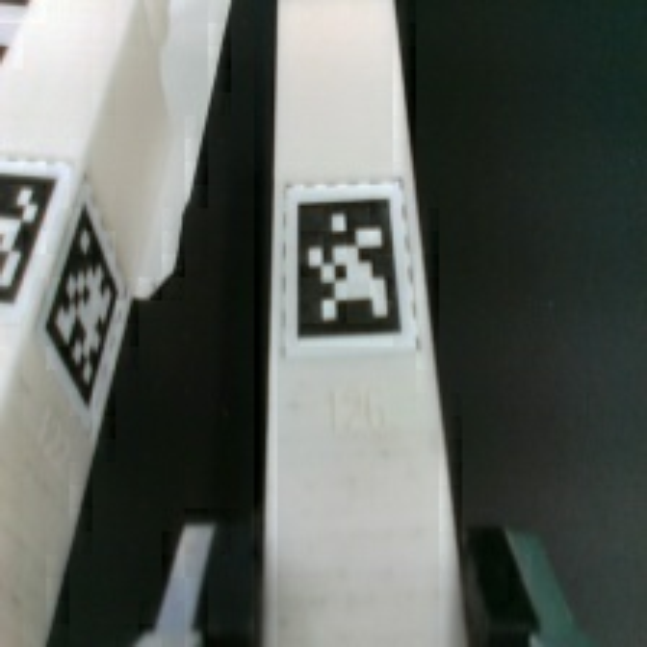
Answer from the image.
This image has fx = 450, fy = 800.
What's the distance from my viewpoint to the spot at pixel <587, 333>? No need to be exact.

12 centimeters

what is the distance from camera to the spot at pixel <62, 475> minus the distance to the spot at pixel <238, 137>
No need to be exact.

-5 centimeters

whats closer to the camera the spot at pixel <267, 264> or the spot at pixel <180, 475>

The spot at pixel <180, 475>

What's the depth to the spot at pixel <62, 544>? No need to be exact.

10 centimeters

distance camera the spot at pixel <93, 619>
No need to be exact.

10 centimeters

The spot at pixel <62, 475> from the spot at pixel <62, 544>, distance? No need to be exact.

1 centimeter

